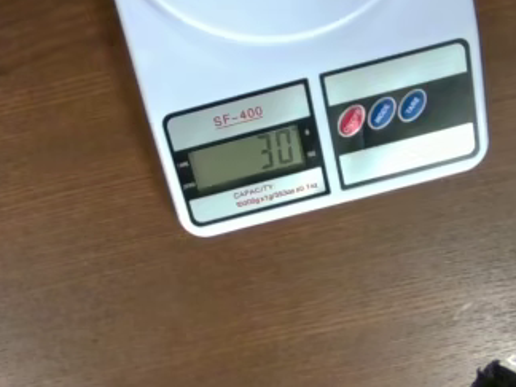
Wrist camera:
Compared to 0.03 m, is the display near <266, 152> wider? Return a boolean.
false
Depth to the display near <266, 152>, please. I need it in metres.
0.242
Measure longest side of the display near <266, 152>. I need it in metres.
0.051
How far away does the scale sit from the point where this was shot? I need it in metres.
0.232
